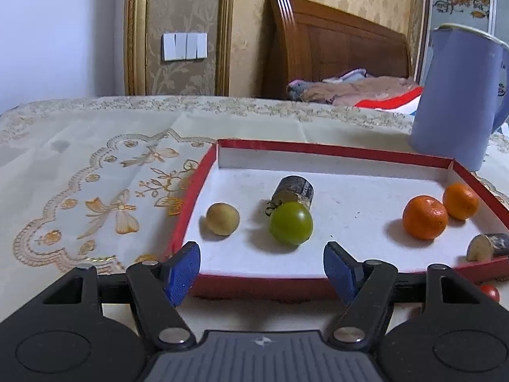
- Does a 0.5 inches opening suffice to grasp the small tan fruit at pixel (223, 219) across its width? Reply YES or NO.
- NO.
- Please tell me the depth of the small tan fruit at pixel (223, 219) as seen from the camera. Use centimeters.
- Approximately 23 centimeters.
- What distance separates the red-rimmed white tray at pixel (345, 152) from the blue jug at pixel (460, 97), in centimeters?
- approx 24 centimeters
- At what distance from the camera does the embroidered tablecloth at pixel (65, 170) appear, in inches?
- I'd estimate 12 inches.
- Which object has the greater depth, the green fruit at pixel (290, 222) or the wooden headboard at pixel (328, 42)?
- The wooden headboard, it's more distant.
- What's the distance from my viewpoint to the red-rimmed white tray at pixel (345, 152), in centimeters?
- It's 34 centimeters away.
